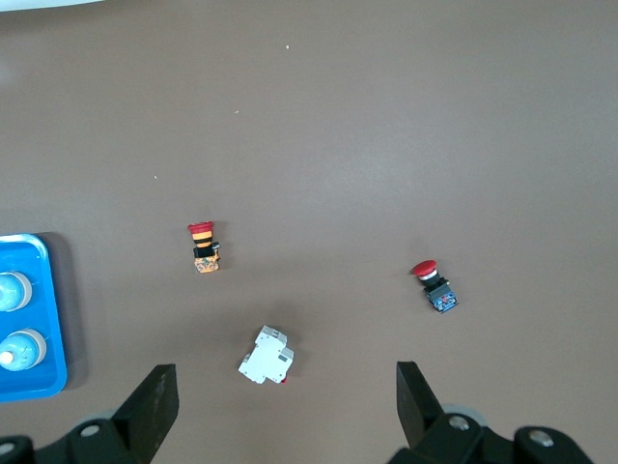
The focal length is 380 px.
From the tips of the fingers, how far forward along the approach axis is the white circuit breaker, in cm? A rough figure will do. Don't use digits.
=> Forty centimetres.
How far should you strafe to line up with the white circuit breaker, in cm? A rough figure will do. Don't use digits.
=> Left: five centimetres.
